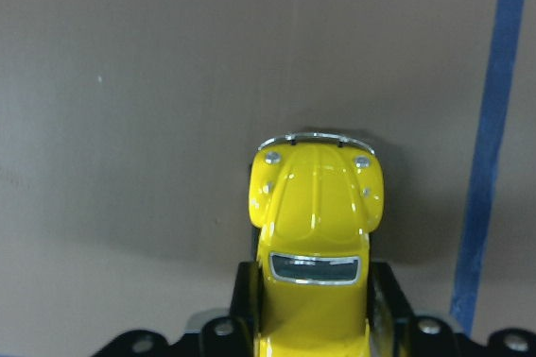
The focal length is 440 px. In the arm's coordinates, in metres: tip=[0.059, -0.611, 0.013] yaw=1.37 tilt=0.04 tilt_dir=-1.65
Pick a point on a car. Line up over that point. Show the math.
Car: at (317, 182)
Spot straight below the gripper: (312, 288)
Gap right in the image ~ 0.002 m
Gap up in the image ~ 0.042 m
Image right, in the arm's axes = (cos(yaw), sin(yaw)) = (cos(1.37), sin(1.37)) = (0.199, 0.980)
Image up, in the arm's axes = (-sin(yaw), cos(yaw)) = (-0.980, 0.199)
Move = gap right * image right + gap up * image up = 0.002 * (0.199, 0.980) + 0.042 * (-0.980, 0.199) = (-0.041, 0.010) m
Goal = tip + move = (0.059, -0.611) + (-0.041, 0.010) = (0.018, -0.601) m
Length of the move = sqrt((-0.041)**2 + 0.010**2) = 0.042 m
Lined up before moving (within 0.02 m)? 0.042 >= 0.02, so no
